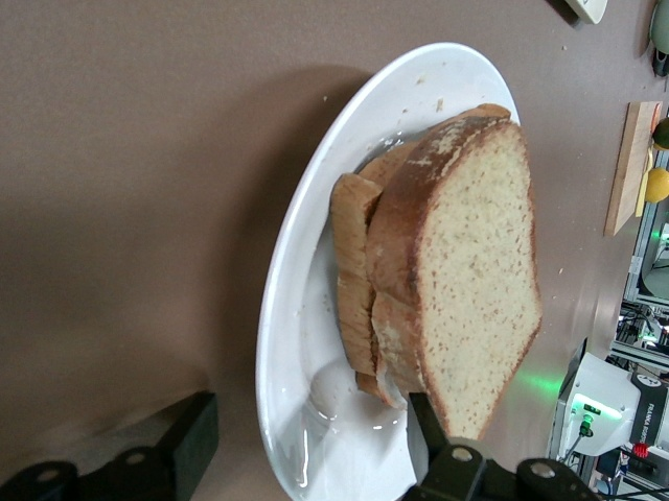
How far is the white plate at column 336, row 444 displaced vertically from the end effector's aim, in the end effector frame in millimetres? Go 31 millimeters down.
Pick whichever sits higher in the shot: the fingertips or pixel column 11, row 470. The fingertips are higher in the shot.
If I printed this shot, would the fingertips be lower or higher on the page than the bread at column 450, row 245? The fingertips are lower in the shot.
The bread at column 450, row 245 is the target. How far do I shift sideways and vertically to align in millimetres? Shift it 50 millimeters to the right and 67 millimeters up.
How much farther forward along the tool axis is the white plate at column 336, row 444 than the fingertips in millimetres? I'd say 27 millimeters.
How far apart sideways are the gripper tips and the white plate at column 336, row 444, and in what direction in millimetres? 9 millimeters to the right or so.
